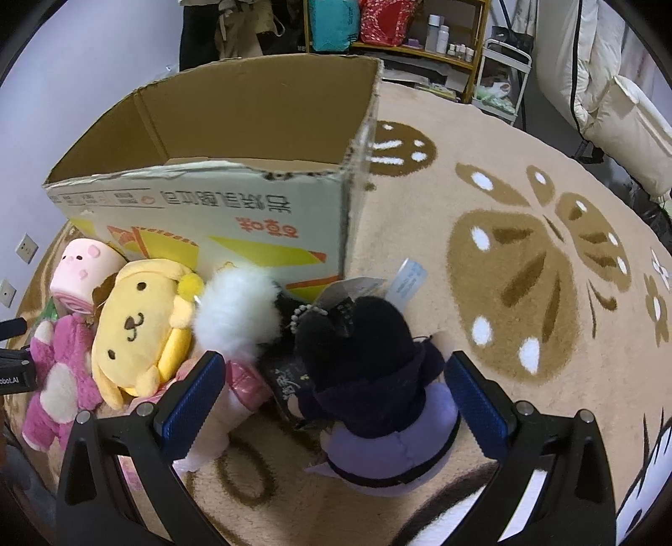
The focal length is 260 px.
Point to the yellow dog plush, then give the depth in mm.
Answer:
(139, 328), 113 mm

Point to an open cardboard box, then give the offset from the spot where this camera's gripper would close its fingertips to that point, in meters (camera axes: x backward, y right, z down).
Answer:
[209,201], offset (0.044, -0.047, -0.065)

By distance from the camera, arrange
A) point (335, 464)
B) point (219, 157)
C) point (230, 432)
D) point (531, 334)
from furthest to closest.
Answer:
point (219, 157)
point (531, 334)
point (230, 432)
point (335, 464)

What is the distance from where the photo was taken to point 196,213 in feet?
0.31

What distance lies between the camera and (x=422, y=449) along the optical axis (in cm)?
8.5

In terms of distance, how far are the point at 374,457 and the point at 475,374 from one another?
5.3cm

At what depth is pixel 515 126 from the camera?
0.88m

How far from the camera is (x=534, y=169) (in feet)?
0.83

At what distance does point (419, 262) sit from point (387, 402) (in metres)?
0.11

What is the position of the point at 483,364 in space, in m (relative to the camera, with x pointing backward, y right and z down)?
(-0.141, 0.096, 0.056)

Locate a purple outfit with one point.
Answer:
(370, 378)

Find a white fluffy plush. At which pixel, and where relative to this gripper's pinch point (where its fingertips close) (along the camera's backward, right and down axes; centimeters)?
[235, 315], offset (1.3, -4.8, -1.9)

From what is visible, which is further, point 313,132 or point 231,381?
point 313,132

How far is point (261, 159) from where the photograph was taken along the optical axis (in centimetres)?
23.1

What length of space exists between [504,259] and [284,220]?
179 millimetres

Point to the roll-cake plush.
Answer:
(84,269)

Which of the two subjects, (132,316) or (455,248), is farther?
(455,248)

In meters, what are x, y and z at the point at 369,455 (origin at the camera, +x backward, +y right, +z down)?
(-0.089, 0.015, 0.074)

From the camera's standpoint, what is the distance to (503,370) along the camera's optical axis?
13.7cm

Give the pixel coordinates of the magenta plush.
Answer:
(58, 378)

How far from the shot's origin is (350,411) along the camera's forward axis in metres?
0.09

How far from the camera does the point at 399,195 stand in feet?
0.69

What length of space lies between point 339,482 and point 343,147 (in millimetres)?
244
